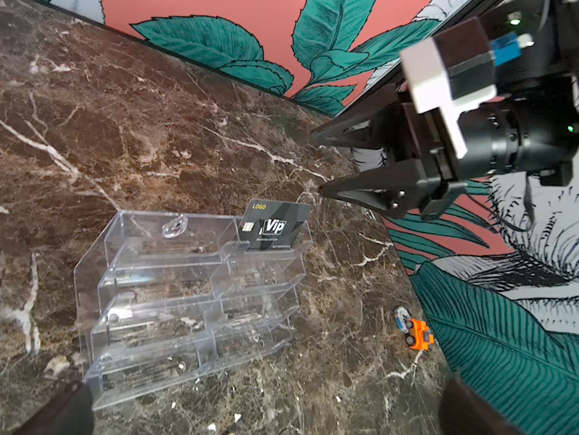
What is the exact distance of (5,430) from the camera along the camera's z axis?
218mm

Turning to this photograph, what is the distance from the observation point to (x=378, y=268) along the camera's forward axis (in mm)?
643

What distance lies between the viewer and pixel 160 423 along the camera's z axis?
0.938 ft

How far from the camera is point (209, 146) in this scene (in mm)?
475

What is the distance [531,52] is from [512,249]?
0.48m

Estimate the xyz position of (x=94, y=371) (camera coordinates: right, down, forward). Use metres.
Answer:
(-0.149, 0.109, 0.266)

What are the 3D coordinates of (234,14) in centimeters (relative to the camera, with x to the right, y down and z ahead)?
(-8.8, -29.8, 53.8)

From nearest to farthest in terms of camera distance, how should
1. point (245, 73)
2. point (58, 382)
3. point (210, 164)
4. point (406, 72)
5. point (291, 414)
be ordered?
point (406, 72)
point (58, 382)
point (291, 414)
point (210, 164)
point (245, 73)

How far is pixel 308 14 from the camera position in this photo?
1.944 ft

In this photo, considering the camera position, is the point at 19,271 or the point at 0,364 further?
the point at 19,271

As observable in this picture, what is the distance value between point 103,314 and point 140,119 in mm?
231

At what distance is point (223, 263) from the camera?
1.009 ft

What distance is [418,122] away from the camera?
284mm

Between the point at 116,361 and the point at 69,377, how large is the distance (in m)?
0.04

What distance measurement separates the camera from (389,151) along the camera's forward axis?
0.34 meters

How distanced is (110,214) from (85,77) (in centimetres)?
16.2

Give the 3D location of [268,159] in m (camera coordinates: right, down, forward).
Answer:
(-0.036, -0.088, 0.561)

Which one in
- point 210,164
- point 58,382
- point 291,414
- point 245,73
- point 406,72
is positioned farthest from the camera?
point 245,73

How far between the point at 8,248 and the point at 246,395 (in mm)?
240

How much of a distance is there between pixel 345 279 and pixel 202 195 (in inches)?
10.28

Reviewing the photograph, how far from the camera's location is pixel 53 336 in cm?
25.6

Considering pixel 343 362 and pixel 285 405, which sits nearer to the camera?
pixel 285 405

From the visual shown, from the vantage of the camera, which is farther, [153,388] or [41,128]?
[41,128]
